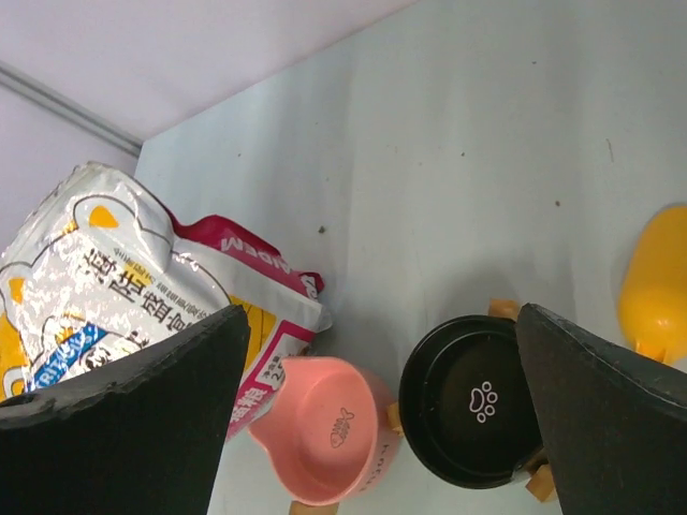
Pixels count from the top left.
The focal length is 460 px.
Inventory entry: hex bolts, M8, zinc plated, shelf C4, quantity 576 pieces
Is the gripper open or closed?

The gripper is open.

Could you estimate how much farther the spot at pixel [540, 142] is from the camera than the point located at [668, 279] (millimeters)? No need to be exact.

by 136 mm

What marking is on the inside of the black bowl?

A white paw print outline

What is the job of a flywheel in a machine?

A flywheel stores rotational energy and helps keep the machine's speed steady.

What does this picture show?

Two dark gripper fingers reach over a pale surface holding a shiny printed bag, a pink bowl, a black bowl and part of a yellow object.

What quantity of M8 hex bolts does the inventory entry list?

576 pieces

